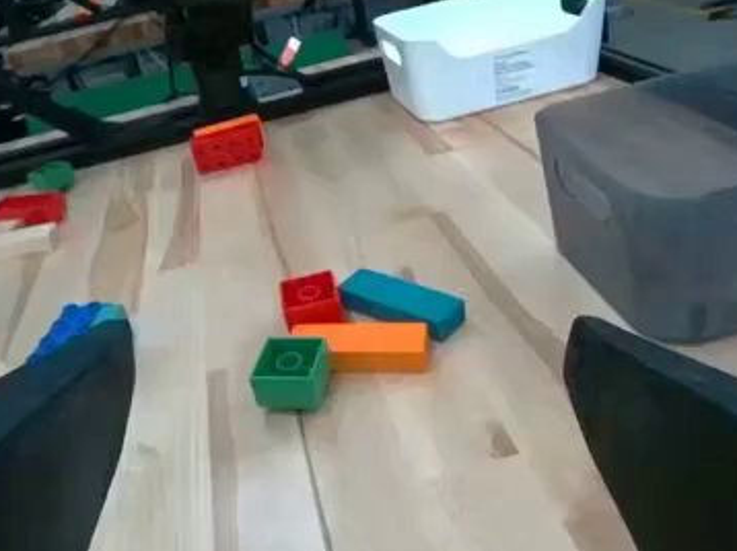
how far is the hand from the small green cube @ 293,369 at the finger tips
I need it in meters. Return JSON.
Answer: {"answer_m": 0.222}
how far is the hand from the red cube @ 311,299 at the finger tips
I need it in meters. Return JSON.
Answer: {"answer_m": 0.267}
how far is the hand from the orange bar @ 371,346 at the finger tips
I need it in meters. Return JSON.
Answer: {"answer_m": 0.233}
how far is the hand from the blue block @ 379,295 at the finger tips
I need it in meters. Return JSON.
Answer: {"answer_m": 0.271}
